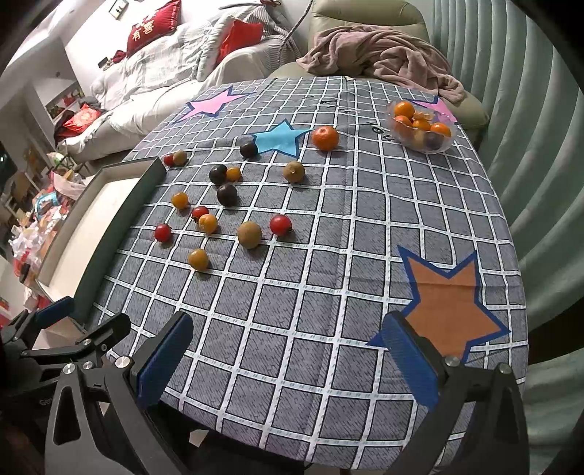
Where should a robot be, left or right of the red tomato located at (163, 233), to push it away from the side edge of the picture it's nearest?
left
Which way would a fan aimed from the orange located at (325, 137) at the red tomato located at (163, 233) push the air, left or right as seen by the camera?
left
